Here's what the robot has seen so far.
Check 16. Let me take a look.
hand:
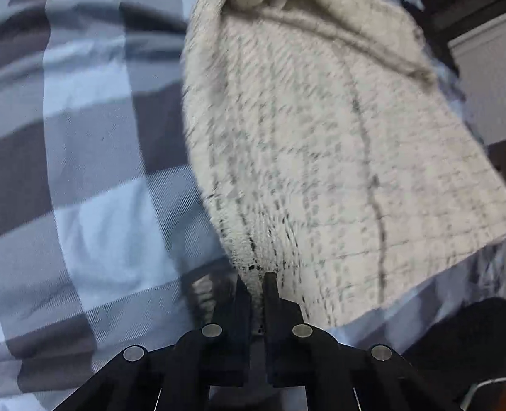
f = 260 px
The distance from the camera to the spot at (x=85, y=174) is 15.9 cm.
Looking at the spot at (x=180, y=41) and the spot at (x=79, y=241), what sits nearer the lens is the spot at (x=79, y=241).
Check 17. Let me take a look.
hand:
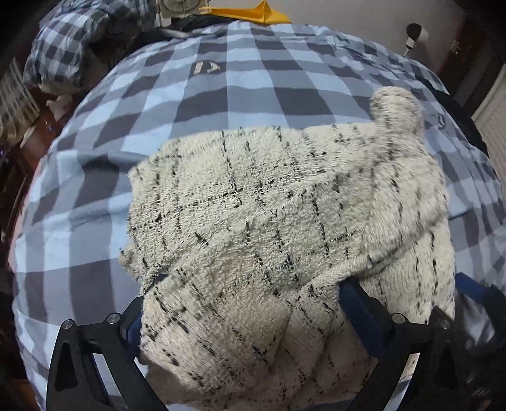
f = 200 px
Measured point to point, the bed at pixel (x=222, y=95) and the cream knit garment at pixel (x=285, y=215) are 26.1 cm apart.
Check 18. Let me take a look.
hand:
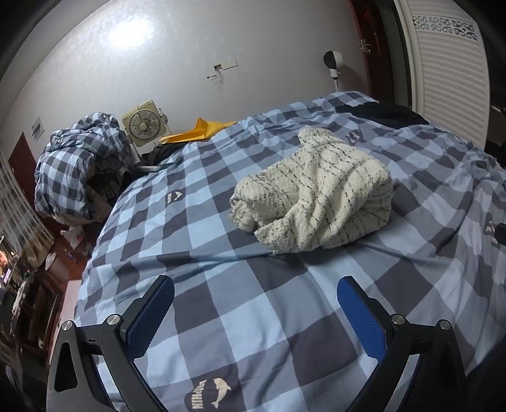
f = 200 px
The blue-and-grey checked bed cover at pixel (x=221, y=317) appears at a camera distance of 26.2 cm.
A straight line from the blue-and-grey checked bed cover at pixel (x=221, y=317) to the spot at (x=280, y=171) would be 25.0 cm long.
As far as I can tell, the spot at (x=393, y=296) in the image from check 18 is 20.7 cm from the camera.
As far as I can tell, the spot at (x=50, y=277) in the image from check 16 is 13.4 cm from the camera.
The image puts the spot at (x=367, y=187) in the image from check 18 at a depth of 23.5 cm.
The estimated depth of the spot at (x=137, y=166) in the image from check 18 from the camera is 86.3 cm.
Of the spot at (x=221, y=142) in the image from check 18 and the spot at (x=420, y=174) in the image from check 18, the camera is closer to the spot at (x=420, y=174) in the image from check 18.
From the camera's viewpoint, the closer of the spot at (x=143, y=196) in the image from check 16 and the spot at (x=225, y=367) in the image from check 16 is the spot at (x=225, y=367) in the image from check 16.
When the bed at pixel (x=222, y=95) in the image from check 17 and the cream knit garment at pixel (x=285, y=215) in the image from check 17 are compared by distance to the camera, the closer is the cream knit garment.
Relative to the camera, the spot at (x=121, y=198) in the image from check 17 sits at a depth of 17.7 cm.
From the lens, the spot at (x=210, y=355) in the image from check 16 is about 6.8 cm away.
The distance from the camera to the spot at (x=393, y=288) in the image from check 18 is 21.7 cm.
